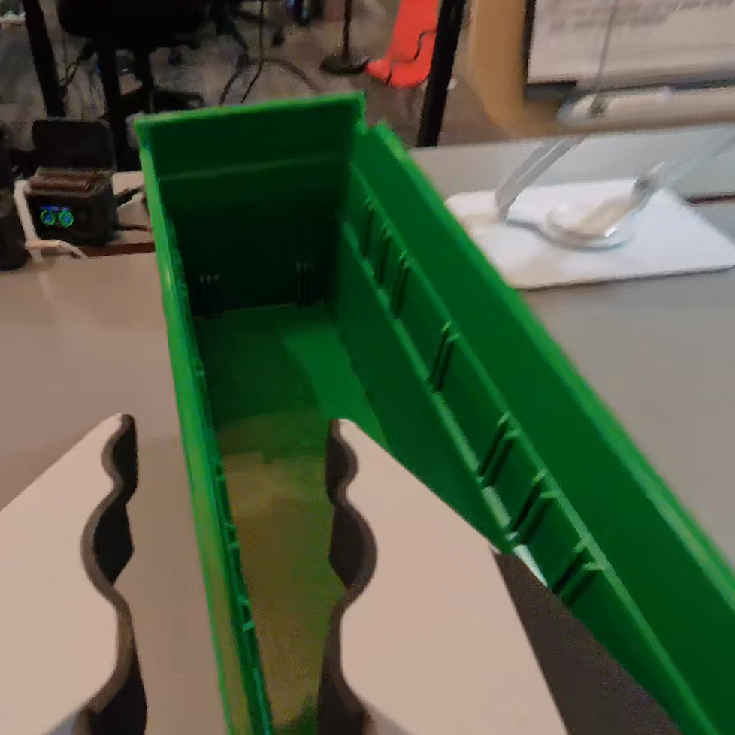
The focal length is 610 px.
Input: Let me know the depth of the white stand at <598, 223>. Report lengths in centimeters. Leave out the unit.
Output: 64.8
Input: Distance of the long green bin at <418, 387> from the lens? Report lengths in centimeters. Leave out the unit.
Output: 25.9
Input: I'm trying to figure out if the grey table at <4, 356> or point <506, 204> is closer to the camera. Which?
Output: grey table at <4, 356>
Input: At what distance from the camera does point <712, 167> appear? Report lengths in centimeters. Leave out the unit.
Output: 78.4
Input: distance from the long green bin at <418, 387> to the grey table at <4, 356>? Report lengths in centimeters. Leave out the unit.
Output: 34.9
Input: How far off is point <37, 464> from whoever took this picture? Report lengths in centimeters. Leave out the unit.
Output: 35.6
